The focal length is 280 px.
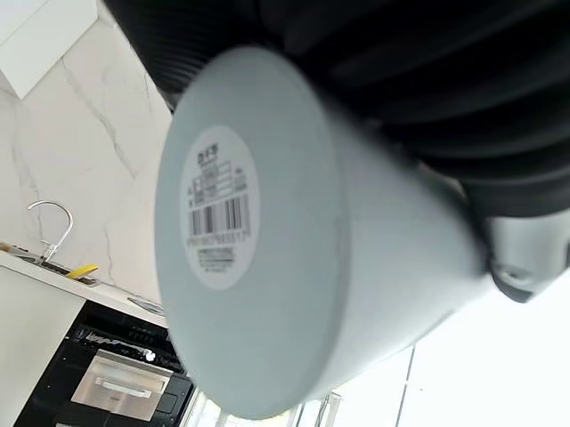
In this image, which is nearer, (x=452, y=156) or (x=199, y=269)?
(x=452, y=156)

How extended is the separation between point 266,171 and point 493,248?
0.071 meters

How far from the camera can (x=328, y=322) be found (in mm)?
54

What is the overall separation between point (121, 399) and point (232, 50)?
51.40 inches

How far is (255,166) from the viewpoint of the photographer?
0.210ft

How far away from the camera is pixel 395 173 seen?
2.45 inches

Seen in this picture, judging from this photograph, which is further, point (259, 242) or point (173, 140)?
point (173, 140)

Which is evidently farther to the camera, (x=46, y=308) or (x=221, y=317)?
(x=46, y=308)

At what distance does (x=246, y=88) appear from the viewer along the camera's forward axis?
6.3 cm

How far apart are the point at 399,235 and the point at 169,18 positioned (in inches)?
2.73

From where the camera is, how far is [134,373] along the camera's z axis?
104.0 cm

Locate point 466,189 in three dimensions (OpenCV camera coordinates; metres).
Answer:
(0.043, -0.010, 0.068)

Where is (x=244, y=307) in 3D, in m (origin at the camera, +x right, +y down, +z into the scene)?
(-0.012, 0.020, 0.069)

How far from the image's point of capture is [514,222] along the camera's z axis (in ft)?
0.231

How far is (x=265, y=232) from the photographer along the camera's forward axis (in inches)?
2.50

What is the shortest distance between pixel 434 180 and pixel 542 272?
1.67 inches

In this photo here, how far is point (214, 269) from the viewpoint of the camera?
76 mm

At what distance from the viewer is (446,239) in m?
0.073

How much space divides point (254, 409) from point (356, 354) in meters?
0.027

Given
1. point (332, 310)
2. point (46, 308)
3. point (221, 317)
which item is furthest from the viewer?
point (46, 308)

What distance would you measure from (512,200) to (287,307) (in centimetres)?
5.7

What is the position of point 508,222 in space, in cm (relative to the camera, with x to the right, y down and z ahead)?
(5.6, -0.1, 7.1)

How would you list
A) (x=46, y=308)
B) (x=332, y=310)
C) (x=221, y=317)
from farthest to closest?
(x=46, y=308) → (x=221, y=317) → (x=332, y=310)
